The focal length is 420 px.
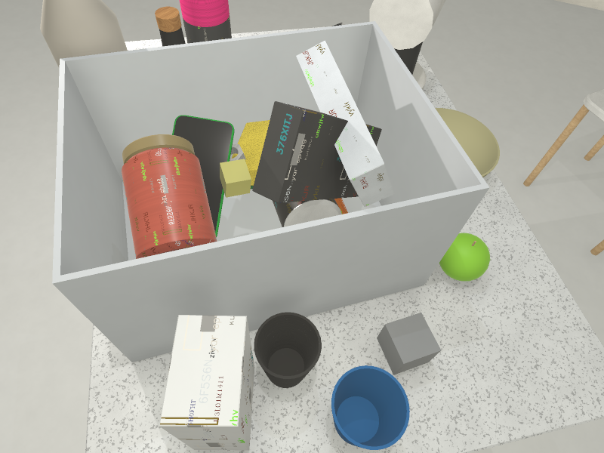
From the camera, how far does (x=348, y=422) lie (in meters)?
0.483

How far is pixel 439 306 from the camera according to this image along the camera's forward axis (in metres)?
0.575

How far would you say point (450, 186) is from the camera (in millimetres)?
464

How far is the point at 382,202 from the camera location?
2.154 feet

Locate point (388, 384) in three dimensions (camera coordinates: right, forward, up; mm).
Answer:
(93, 448, -171)

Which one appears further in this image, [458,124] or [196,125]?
[458,124]

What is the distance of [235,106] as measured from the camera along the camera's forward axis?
1.990 feet

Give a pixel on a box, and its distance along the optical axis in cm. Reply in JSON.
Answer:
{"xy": [303, 156], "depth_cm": 41.6}

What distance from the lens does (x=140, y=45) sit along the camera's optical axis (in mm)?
870

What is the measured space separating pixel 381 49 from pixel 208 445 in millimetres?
519

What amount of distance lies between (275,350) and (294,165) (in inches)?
9.66

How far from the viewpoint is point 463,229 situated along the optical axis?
64.9cm

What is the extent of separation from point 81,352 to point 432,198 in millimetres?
1309

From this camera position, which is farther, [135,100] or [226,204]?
[226,204]

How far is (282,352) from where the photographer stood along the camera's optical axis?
1.718ft

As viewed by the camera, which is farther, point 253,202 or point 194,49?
point 253,202

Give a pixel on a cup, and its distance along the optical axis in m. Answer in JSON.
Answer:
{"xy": [370, 408], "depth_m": 0.493}

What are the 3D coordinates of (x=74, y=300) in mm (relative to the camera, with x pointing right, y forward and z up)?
(-197, 359, -64)

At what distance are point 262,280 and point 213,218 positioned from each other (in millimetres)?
100
